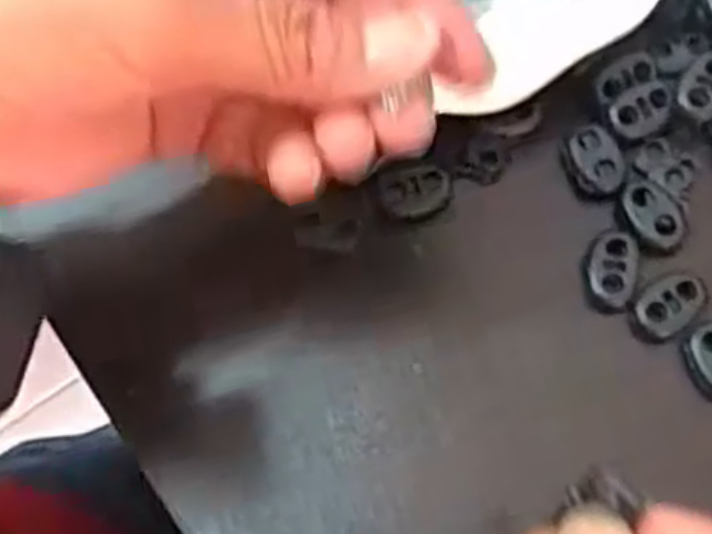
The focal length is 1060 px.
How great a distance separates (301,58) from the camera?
20.7cm

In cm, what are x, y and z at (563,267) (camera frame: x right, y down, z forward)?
(5.7, 0.0, 28.7)

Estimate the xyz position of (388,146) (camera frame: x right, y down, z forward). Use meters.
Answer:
(0.007, -0.024, 0.215)

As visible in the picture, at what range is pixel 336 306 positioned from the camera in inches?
11.47

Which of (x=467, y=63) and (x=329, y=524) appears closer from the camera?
(x=467, y=63)

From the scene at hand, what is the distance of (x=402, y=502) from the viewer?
275 millimetres

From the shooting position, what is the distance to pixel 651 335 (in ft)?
0.912

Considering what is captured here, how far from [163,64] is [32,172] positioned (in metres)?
0.042

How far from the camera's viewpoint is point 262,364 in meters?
0.288

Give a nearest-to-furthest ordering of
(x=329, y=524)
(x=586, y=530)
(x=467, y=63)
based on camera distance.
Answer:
(x=586, y=530)
(x=467, y=63)
(x=329, y=524)

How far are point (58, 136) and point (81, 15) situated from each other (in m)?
0.030

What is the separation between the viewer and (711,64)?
286 millimetres

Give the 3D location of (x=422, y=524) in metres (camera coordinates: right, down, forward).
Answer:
(0.017, 0.066, 0.272)

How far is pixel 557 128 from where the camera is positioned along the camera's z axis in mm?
293

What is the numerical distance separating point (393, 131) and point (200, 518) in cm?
12.2

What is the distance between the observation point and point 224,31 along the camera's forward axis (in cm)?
20.0

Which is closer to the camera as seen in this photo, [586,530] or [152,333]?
[586,530]

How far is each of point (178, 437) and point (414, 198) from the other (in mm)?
90

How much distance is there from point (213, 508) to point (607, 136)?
14.7 centimetres

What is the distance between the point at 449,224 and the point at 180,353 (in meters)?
0.081

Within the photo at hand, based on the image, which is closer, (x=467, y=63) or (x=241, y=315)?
(x=467, y=63)

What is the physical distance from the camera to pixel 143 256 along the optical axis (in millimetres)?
297

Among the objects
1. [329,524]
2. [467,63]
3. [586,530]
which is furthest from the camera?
[329,524]
